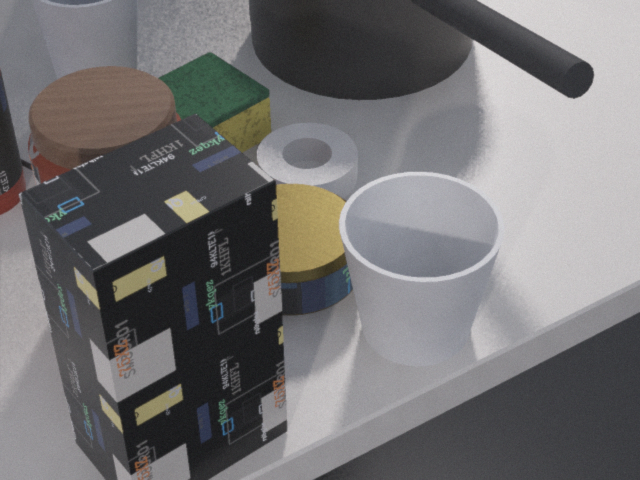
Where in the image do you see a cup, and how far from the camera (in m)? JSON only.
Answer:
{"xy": [420, 245], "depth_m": 0.718}

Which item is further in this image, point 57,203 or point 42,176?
point 42,176

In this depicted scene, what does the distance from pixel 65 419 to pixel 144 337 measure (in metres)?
0.15

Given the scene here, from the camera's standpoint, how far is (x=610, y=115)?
861 millimetres

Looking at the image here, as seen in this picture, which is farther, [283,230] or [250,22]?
[250,22]

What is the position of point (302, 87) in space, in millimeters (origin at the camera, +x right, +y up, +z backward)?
(-12, 108, -885)

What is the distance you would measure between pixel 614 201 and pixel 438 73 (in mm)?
165

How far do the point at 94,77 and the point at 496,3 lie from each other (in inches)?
16.29

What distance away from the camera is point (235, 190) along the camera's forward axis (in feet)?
1.77

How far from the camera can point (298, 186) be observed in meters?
0.76

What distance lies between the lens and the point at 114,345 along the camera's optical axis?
1.758ft

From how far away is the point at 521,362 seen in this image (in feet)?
2.36

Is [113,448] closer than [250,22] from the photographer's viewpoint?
Yes

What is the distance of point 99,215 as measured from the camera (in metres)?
0.53

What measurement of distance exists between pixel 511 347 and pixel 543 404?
1144 mm

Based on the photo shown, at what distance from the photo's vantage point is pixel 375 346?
27.46 inches

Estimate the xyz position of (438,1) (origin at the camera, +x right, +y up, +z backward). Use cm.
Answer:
(7.5, 15.1, -79.3)

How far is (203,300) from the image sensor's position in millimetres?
557
